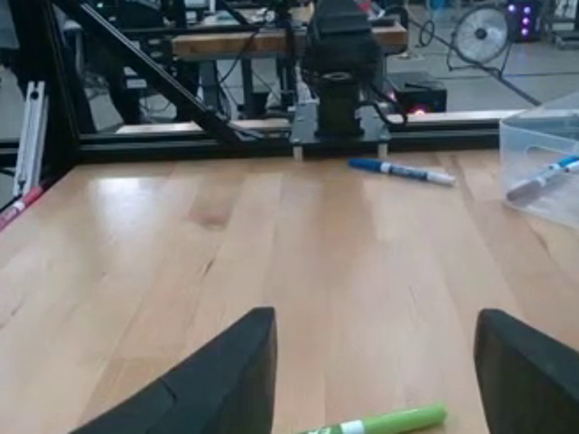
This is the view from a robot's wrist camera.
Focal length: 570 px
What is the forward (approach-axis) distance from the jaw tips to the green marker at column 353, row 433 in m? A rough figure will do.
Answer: 0.15 metres
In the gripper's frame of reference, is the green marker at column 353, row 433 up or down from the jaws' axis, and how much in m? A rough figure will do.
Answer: down: 0.14 metres
